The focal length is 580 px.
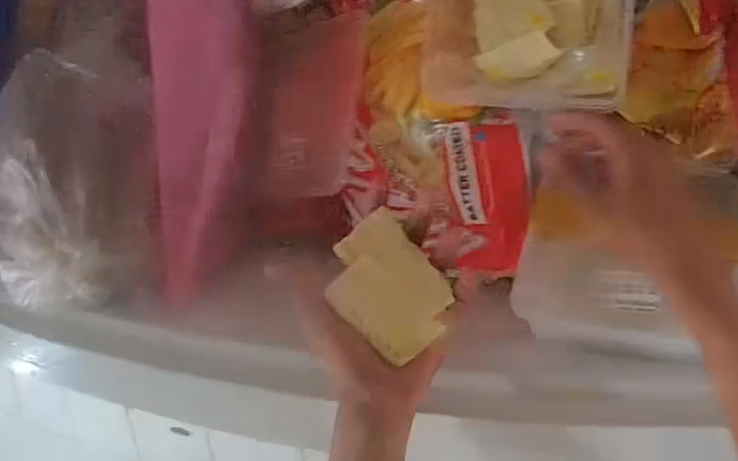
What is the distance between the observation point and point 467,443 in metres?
0.469

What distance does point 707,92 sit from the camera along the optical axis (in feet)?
1.405

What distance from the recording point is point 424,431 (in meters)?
0.487

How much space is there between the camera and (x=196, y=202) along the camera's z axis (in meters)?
0.574

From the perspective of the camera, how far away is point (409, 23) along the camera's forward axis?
535mm

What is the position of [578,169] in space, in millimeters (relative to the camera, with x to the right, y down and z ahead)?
(132, -40, 351)

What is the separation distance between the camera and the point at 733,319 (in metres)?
0.294

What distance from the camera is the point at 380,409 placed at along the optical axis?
1.274 feet

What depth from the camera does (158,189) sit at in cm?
52.8

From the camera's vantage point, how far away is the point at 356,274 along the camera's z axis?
1.358 feet
